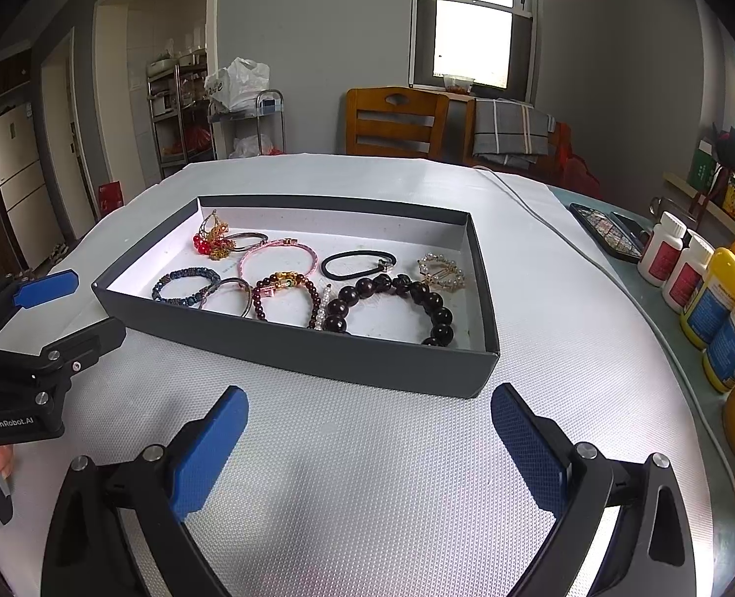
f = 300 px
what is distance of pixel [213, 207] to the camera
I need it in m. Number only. 0.296
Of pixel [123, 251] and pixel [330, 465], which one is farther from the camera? pixel [123, 251]
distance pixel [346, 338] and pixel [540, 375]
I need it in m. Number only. 0.131
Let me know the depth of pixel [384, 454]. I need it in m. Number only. 0.136
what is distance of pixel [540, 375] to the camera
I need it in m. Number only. 0.172
